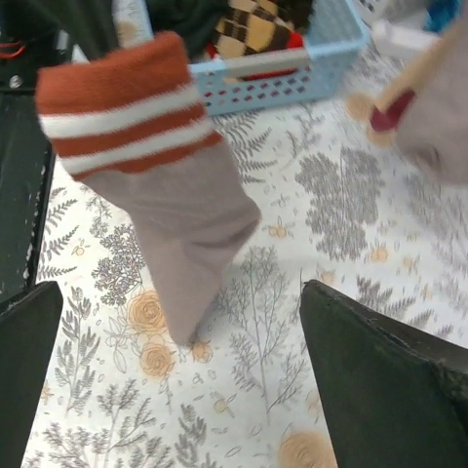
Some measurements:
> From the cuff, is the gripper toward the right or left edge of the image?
right
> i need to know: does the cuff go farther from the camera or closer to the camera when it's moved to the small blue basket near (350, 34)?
farther
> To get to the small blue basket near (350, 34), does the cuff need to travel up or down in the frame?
up
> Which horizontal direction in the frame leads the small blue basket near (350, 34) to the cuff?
left
